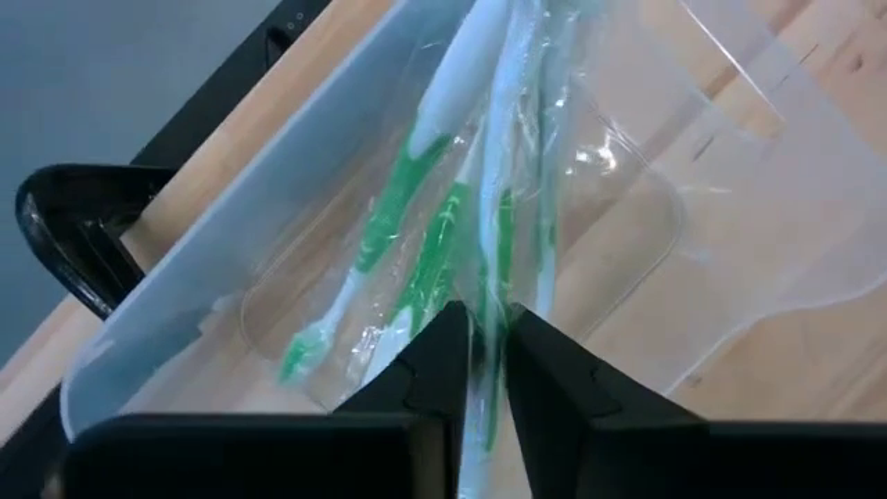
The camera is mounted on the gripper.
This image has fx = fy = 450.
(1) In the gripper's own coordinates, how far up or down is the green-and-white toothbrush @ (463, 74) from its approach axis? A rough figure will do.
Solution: You'd move 6 centimeters up.
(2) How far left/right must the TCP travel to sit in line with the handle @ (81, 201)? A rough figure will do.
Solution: 14 centimeters to the left, more or less.
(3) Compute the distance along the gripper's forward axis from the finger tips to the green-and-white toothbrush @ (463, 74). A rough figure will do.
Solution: Something like 7 centimeters.
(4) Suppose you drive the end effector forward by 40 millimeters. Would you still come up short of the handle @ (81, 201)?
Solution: Yes
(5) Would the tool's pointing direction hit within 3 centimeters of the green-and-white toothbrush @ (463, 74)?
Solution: No
